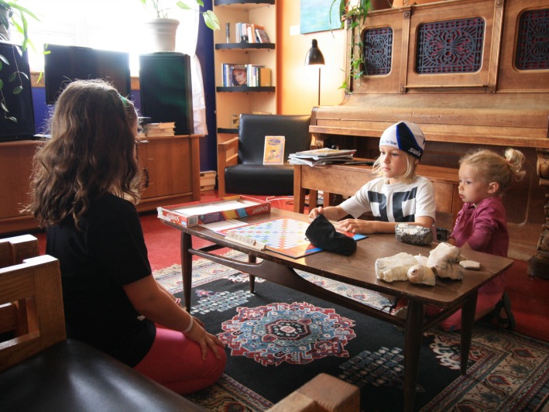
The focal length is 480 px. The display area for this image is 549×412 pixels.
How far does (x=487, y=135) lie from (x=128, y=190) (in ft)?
6.86

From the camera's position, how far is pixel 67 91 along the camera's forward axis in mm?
1155

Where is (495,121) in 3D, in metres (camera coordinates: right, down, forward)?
(1.20, -0.46, 2.61)

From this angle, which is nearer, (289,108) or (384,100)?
(384,100)

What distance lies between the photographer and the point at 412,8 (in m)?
3.13

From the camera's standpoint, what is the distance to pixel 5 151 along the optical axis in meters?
3.09

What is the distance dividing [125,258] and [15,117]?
2.55 meters

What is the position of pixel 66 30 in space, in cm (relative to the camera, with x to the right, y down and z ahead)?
(-184, -156, 426)

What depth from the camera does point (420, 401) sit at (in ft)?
4.72

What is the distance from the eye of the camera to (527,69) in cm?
273

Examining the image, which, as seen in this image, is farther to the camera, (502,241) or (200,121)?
(200,121)

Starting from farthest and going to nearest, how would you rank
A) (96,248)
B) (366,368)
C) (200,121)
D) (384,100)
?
(200,121), (384,100), (366,368), (96,248)

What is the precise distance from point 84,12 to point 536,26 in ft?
11.9

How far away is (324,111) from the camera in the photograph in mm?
3414

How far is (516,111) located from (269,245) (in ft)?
5.77

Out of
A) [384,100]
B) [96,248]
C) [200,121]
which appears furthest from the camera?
[200,121]

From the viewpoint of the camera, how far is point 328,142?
3.53 metres

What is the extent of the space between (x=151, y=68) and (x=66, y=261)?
311 centimetres

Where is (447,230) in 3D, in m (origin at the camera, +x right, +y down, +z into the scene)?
(0.96, 0.14, 2.68)

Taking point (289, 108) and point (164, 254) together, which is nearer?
point (164, 254)

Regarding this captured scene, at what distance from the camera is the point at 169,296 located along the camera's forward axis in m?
1.27

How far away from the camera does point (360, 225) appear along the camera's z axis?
66.6 inches

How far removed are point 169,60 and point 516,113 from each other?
2.66 metres
